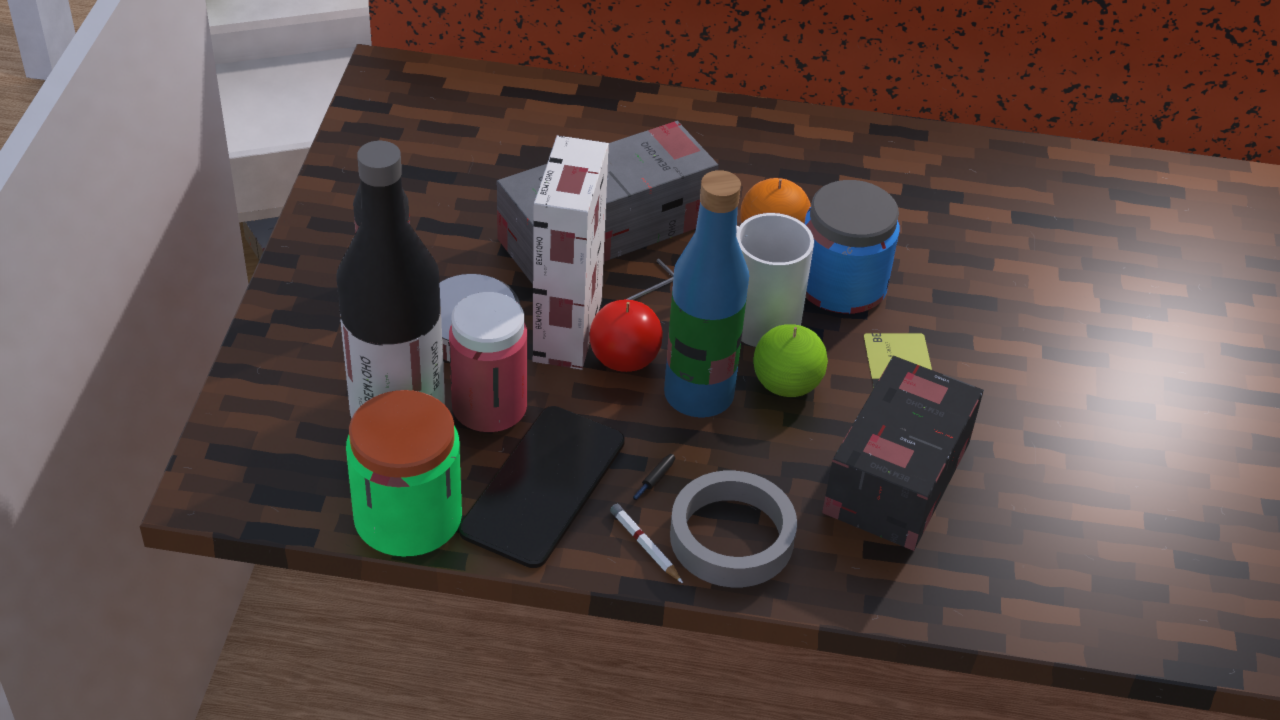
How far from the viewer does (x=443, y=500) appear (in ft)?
4.39

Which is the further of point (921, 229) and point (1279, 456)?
point (921, 229)

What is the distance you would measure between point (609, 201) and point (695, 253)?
207 millimetres

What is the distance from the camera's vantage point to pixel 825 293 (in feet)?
5.14

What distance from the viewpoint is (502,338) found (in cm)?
138.9

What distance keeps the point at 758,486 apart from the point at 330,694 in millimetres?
973

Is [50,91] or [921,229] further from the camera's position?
[921,229]

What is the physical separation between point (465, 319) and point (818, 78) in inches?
25.03

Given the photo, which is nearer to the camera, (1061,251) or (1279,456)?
(1279,456)

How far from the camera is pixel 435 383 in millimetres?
1381

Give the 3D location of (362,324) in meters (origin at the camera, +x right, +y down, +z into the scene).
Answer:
(-0.205, -0.026, 1.312)

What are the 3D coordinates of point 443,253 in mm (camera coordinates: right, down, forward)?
(-179, -97, 1615)

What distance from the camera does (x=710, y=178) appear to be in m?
1.35

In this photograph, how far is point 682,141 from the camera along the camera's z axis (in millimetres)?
1631

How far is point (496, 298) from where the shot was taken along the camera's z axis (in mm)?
1419

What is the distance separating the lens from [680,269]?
1.40 m

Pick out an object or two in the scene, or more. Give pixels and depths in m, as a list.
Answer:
- jar (404, 473): 1.301 m

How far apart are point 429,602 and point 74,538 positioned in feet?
2.24
